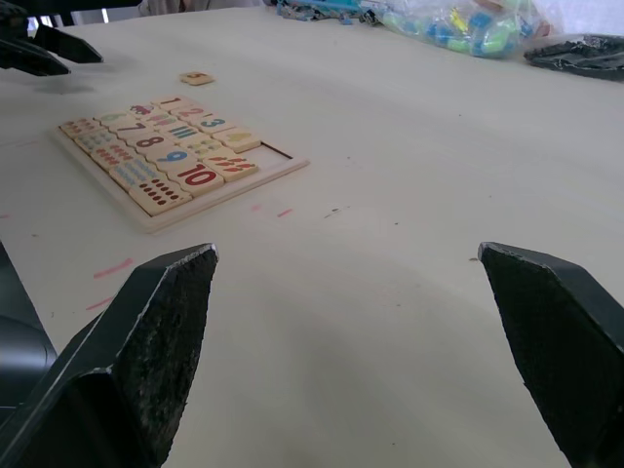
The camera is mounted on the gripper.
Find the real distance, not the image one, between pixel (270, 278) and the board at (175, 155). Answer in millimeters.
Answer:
149 mm
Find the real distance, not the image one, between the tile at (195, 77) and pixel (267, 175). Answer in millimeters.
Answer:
251 mm
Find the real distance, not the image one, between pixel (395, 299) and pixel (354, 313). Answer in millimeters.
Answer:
22 mm
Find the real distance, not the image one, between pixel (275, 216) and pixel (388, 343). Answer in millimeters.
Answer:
106 mm
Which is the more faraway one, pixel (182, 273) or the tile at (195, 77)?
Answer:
The tile at (195, 77) is the farther one.
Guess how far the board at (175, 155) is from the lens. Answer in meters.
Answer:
Roughly 0.28 m from the viewpoint.
